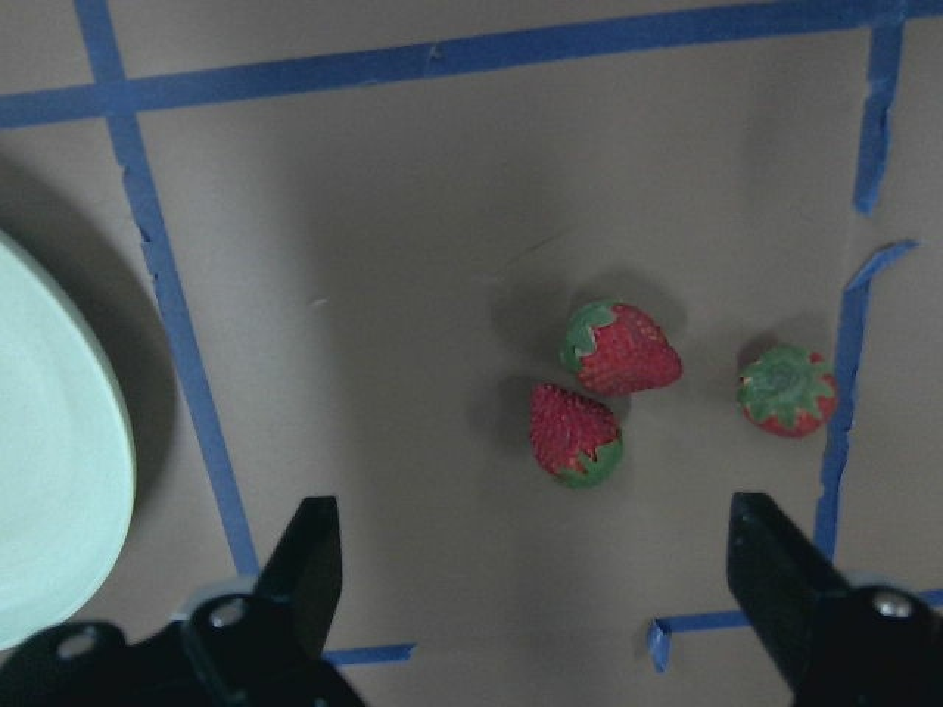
the red strawberry @ (575, 430) horizontal side vs hand: right
the red strawberry @ (575, 430) distance along gripper axis (meters): 0.08
